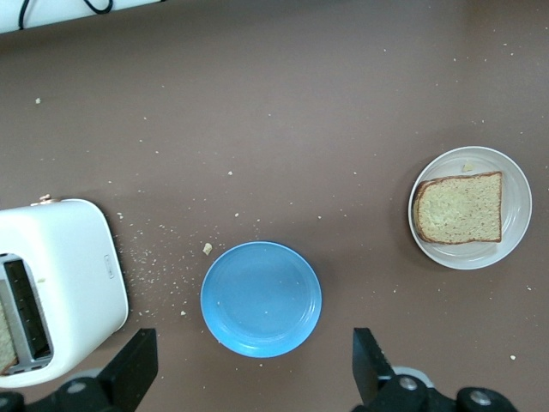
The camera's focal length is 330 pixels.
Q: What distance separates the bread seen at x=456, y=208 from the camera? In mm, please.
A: 525 mm
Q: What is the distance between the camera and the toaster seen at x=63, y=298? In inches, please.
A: 16.1 in
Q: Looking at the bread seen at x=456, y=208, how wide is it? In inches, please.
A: 5.5 in
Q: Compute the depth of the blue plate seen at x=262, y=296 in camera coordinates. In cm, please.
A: 55.9 cm
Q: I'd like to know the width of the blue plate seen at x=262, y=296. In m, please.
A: 0.196 m
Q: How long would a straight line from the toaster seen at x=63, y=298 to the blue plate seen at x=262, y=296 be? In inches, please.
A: 11.2 in
